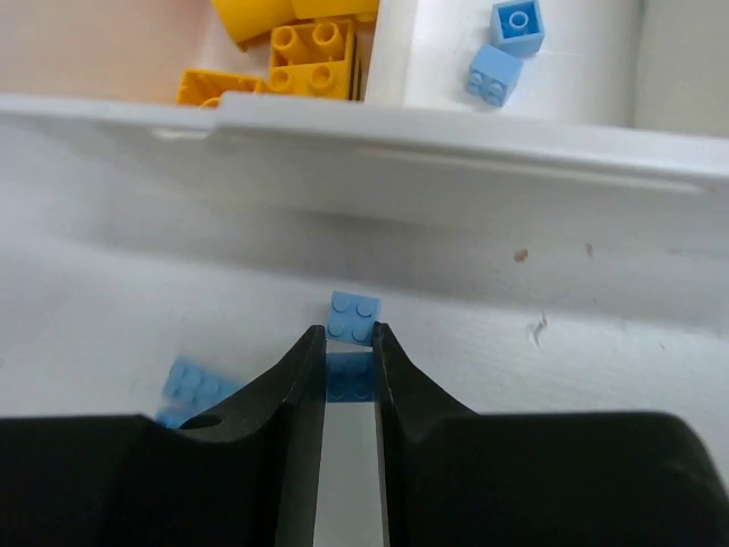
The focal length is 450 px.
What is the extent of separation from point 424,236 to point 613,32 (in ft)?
0.34

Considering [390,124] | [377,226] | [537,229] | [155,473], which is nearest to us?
[155,473]

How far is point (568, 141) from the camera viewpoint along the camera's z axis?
0.07 m

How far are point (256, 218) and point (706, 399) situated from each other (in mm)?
176

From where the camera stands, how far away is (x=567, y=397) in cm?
15.8

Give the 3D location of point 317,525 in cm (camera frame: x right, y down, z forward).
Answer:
(-1.8, 9.1, 16.4)

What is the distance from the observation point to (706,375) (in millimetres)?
153

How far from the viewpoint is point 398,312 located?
0.556 ft

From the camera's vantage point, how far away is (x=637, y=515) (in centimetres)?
2.9

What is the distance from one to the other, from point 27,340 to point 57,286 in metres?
0.03

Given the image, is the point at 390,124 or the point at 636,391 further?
the point at 636,391

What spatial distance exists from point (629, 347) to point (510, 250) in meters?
0.05

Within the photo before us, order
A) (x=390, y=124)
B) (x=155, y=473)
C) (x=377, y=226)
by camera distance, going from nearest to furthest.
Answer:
(x=155, y=473) → (x=390, y=124) → (x=377, y=226)

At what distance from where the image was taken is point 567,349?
160 mm

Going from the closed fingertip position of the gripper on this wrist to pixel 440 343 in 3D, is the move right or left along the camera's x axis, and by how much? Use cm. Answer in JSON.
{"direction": "right", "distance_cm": 3.2}

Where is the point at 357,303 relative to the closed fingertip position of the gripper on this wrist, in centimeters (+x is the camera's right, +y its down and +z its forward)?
(0.2, -1.0, 0.5)

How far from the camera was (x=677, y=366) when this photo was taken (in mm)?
154

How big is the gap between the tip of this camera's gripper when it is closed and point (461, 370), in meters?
0.04

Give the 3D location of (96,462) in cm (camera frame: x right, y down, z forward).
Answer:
(-1.9, 1.3, 3.2)

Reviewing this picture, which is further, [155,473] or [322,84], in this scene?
[322,84]

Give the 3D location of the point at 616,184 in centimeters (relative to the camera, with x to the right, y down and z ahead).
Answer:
(5.0, -1.9, 9.0)

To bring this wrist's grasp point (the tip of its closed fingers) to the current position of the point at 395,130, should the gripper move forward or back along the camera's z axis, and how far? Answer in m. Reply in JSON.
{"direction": "back", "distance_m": 0.070}

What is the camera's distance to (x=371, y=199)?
0.14 m

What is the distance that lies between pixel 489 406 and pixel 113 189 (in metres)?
0.18

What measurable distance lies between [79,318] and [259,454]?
17.3 cm

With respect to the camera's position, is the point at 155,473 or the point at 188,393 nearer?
the point at 155,473

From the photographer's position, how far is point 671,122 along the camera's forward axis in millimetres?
132
